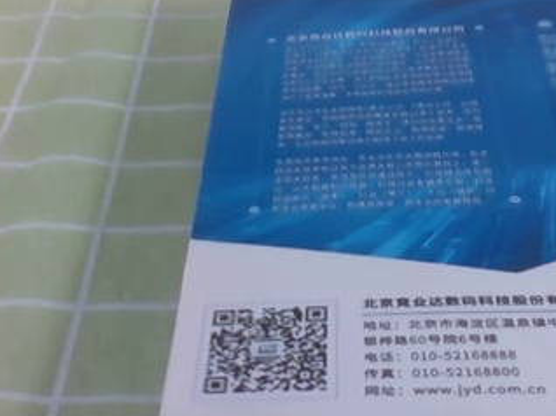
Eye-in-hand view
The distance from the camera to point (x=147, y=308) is 34 cm.
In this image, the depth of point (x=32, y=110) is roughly 44 cm.
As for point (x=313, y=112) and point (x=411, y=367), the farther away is point (x=313, y=112).
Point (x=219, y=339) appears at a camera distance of 24 cm.
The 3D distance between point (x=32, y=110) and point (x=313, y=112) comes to 17 cm.
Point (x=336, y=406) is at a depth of 22 cm.
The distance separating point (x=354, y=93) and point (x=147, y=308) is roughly 9 cm.
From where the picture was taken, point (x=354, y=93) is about 32 cm away.
